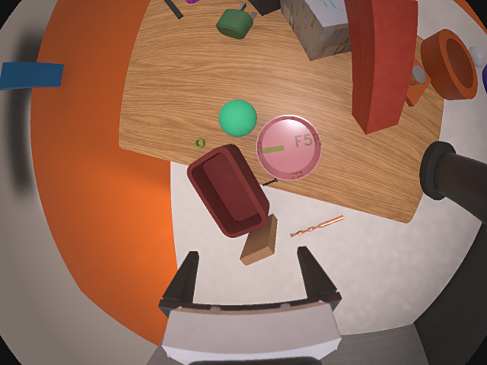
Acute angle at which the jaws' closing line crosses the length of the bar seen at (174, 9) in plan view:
62 deg
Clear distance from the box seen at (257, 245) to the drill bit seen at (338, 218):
29mm
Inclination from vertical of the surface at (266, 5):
0 deg
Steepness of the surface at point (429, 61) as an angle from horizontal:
90 deg
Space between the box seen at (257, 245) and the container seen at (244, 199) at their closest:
6mm
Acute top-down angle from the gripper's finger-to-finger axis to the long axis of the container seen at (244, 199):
62 deg
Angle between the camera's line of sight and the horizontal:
69 deg
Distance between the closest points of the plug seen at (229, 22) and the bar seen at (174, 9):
80mm
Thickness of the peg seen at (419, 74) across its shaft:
24mm
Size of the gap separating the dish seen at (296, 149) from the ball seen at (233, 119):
9mm
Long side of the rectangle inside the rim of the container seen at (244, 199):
93mm
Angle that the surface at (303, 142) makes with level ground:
0 deg
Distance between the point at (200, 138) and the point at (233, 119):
68mm
